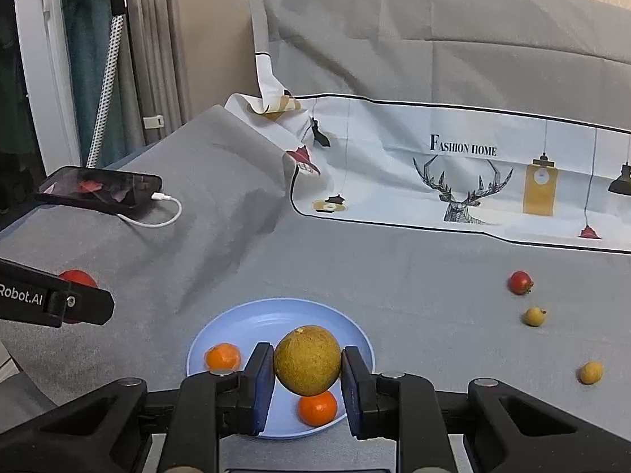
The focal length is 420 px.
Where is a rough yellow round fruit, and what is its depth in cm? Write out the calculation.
Location: (307, 355)
Edges: (307, 325), (307, 395)
Size in the image = 395 − 325 = 70 px
Real size ≈ 2.3 cm
Depth = focal length × real size / size in the image = 420 × 2.3 / 70 = 13.8 cm
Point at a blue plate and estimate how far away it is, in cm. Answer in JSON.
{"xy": [270, 319], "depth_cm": 49.7}
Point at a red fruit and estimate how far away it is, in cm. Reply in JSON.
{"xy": [521, 283], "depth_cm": 52.7}
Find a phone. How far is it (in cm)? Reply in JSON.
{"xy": [109, 191], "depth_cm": 44.4}
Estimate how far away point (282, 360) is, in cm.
13.1
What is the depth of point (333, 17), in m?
0.72
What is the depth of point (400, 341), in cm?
48.2
